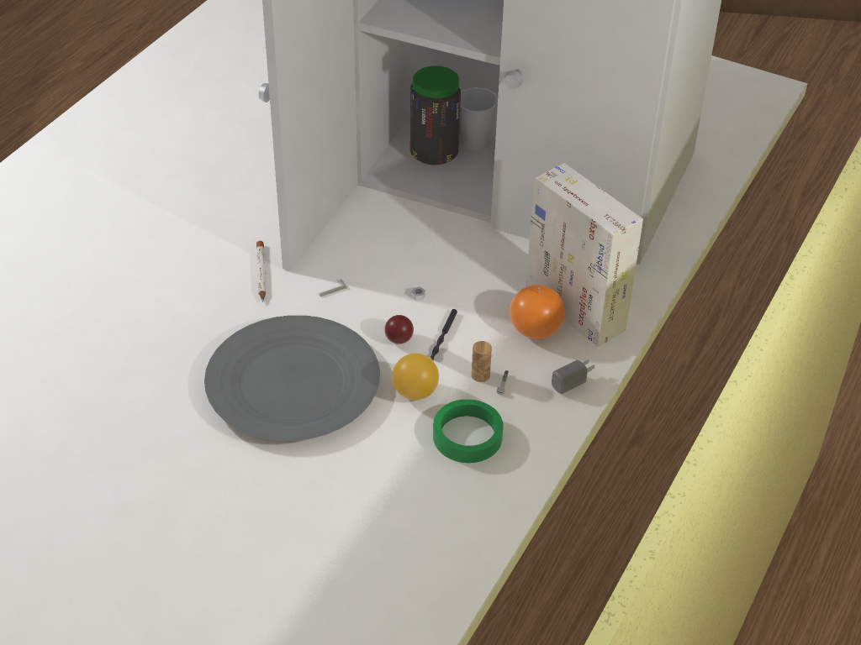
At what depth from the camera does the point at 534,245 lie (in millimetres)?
2092

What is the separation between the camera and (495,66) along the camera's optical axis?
247.0 cm

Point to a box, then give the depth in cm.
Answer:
(583, 251), 199.7 cm

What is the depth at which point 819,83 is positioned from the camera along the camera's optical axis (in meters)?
4.250

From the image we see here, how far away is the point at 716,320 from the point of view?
3.490 metres

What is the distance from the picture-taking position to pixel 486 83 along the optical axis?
2501 mm

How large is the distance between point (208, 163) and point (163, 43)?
1.277 feet

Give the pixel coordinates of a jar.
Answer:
(435, 115)

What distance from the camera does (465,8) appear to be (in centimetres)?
216.0

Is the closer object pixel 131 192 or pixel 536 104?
pixel 536 104

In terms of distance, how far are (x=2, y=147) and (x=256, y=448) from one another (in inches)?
92.43

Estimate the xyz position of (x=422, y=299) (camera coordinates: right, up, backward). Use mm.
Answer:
(-12, 35, -2142)

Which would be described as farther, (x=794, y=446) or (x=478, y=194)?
(x=794, y=446)

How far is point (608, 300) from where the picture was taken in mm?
2016

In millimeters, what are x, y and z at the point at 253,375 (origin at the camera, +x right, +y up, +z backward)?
(-254, -77, -2016)

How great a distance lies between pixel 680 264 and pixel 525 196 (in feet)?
0.877

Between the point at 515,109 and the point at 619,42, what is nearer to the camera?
the point at 619,42

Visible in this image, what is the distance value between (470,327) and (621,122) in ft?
1.229

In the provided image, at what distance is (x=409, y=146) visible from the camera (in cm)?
240.3
